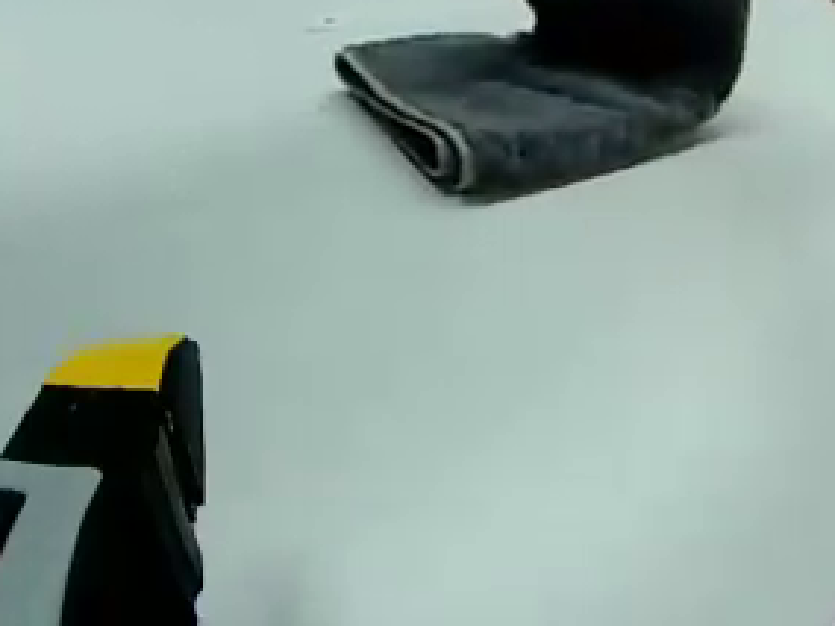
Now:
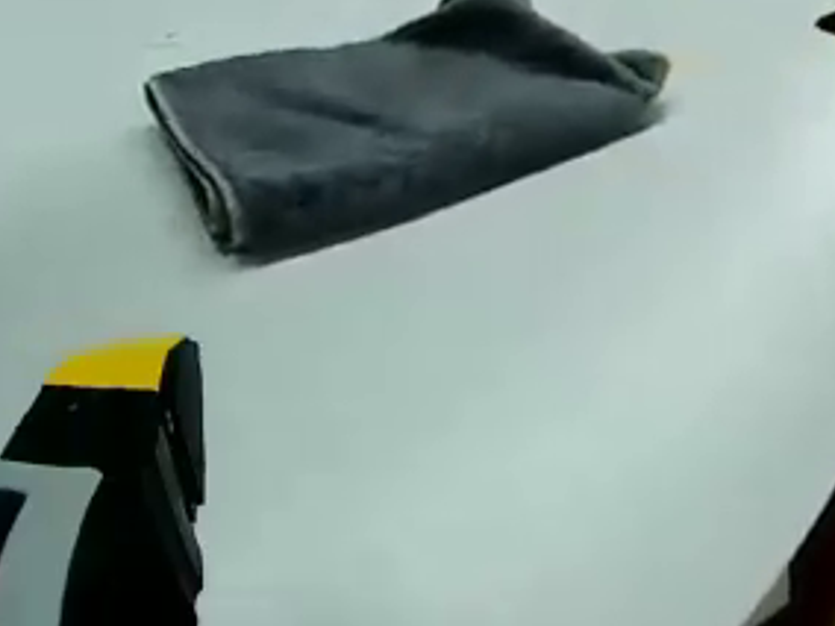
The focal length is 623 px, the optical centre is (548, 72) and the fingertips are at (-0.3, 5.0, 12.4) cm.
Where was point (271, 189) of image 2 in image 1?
[497, 139]
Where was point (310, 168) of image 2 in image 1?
[526, 124]
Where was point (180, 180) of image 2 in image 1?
[380, 138]
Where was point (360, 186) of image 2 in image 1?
[568, 142]
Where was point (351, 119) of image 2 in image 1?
[544, 89]
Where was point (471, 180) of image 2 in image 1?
[656, 146]
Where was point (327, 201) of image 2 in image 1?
[543, 152]
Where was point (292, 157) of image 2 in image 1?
[502, 116]
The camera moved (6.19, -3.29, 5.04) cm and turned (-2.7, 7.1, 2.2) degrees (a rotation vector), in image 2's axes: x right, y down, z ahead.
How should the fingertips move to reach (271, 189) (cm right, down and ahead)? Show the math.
In image 1: (497, 139)
Lens distortion: too large to triangulate
Depth by eye ≈ 26.1 cm
Right of the camera ≈ -12.6 cm
Down from the camera ≈ 5.3 cm
Offset = (right, down, depth) − fingertips = (-12.6, 5.3, 26.1) − (-0.3, 5.0, 12.4) = (-12.3, 0.3, 13.7) cm
Between the fingers? no
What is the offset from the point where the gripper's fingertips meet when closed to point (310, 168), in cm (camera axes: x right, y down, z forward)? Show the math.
In image 1: (526, 124)
Lens distortion: too large to triangulate
Depth by eye ≈ 27.9 cm
Right of the camera ≈ -11.4 cm
Down from the camera ≈ 4.6 cm
Offset = (right, down, depth) − fingertips = (-11.4, 4.6, 27.9) − (-0.3, 5.0, 12.4) = (-11.1, -0.4, 15.5) cm
Between the fingers? no
